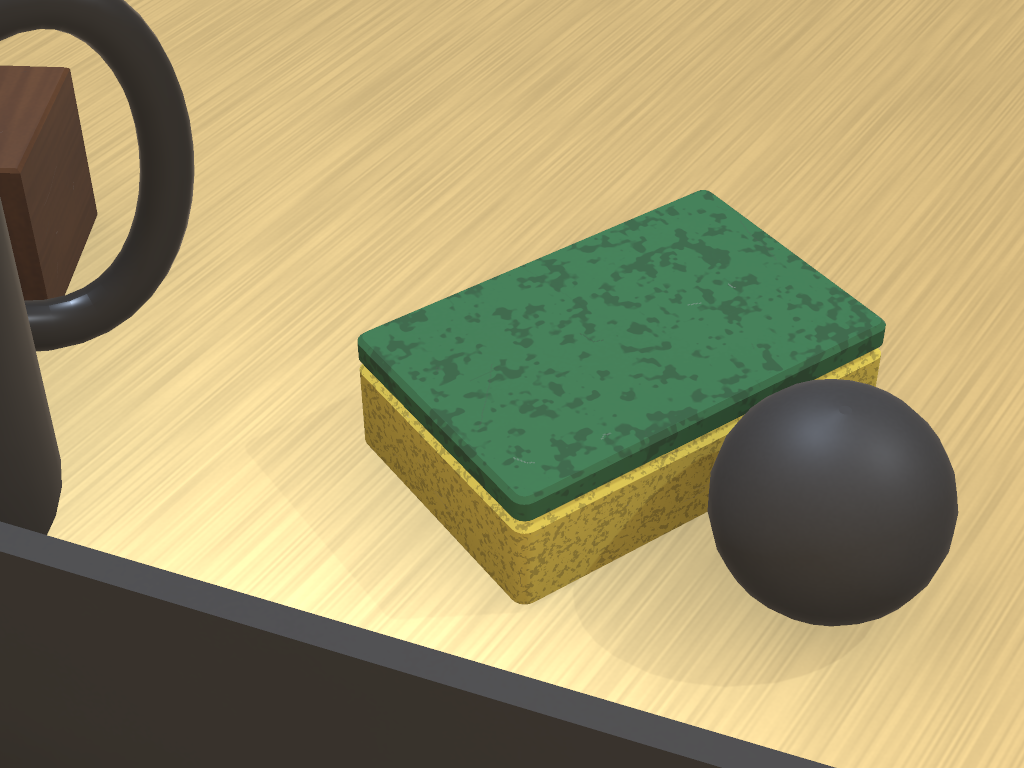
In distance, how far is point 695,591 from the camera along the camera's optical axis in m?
0.330

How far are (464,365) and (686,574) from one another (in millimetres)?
56

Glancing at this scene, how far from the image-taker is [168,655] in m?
0.235

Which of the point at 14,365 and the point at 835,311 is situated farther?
the point at 835,311

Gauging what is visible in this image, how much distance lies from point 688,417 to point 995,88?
181mm

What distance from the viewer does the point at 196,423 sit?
0.365 m

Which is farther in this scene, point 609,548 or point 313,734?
point 609,548

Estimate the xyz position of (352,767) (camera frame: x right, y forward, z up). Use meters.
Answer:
(-0.021, 0.236, -0.050)

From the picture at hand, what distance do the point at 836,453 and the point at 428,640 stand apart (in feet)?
0.261

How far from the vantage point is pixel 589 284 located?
0.353m

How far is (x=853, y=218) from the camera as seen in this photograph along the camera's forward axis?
0.416 meters

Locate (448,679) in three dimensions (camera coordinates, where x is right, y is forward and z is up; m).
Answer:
(-0.008, 0.218, -0.035)

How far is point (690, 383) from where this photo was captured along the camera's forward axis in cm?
33.0

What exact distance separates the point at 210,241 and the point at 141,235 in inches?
2.75

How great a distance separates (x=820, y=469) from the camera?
0.973ft

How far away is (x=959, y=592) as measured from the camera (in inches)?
12.96

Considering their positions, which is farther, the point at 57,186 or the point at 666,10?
the point at 666,10

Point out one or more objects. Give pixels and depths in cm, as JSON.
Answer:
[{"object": "sponge", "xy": [600, 385], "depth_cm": 33.0}]
